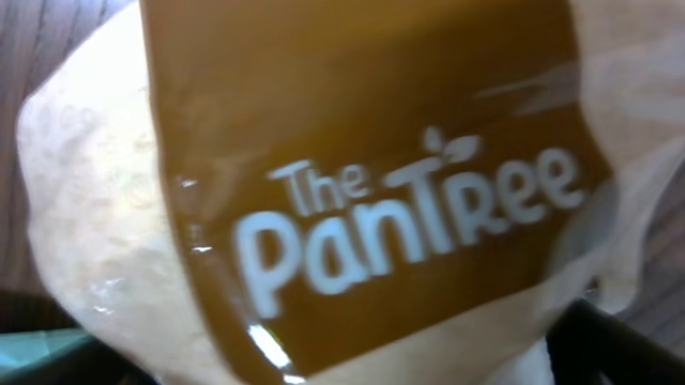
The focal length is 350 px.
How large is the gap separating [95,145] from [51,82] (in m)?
0.017

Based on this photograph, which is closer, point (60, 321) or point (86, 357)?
point (86, 357)

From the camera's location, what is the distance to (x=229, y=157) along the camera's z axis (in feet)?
0.306

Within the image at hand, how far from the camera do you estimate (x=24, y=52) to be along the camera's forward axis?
0.266 ft

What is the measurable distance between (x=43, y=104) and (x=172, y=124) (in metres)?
0.031

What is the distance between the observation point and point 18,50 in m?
0.081

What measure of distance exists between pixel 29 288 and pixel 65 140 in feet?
0.193

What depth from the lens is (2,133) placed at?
9.0cm

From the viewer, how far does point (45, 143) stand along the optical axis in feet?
0.294

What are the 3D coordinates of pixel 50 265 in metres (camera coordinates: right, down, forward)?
(-0.090, 0.022, 0.105)

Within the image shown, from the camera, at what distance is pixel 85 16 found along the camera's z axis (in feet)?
0.253

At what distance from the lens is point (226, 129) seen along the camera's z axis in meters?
0.093

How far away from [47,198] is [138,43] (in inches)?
2.06

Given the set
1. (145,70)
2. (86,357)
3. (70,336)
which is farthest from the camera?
(70,336)

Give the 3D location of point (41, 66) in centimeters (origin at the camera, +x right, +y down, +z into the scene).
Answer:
(-7.3, -3.0, 8.2)

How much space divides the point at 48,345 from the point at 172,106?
8.6 cm

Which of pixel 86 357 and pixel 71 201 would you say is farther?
pixel 71 201

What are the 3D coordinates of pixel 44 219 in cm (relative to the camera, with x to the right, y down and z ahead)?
(-8.7, 0.8, 9.9)

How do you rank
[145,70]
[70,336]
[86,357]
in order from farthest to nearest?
1. [70,336]
2. [145,70]
3. [86,357]

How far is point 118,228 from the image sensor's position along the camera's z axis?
0.095 metres

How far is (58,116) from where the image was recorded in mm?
87

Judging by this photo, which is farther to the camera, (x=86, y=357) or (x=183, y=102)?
(x=183, y=102)
